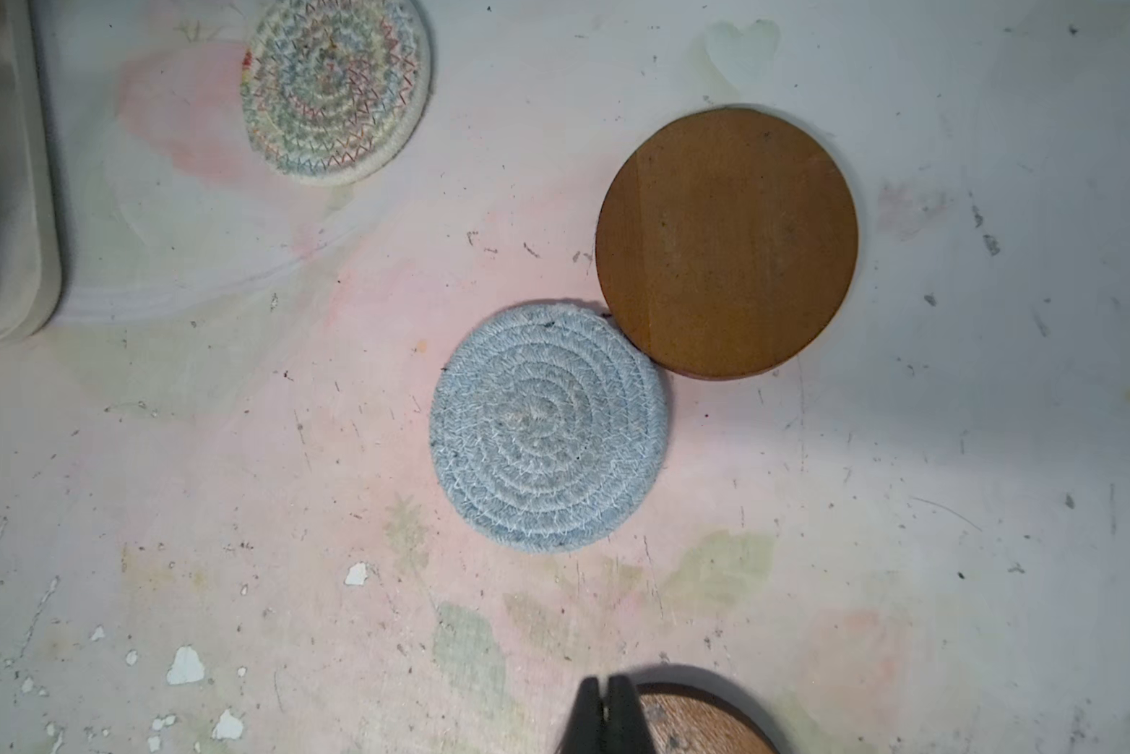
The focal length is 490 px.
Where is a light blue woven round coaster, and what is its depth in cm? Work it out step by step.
Position in the image: (548, 415)
Edge pixels: (464, 518), (627, 340)
Span in pixels = √((627 − 464)² + (518 − 340)²) = 241 px
Real span ≈ 10.5 cm
Distance = focal length × real span ÷ span in pixels = 490 × 10.5 ÷ 241 = 21.3 cm
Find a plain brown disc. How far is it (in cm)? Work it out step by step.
Position in the image: (726, 249)
Edge pixels: (637, 346), (815, 141)
Span in pixels = √((815 − 637)² + (346 − 141)²) = 271 px
Real span ≈ 11.1 cm
Distance = focal length × real span ÷ span in pixels = 490 × 11.1 ÷ 271 = 20.1 cm
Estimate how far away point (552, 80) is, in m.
0.239
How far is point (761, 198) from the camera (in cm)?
20.9
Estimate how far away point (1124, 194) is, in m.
0.198
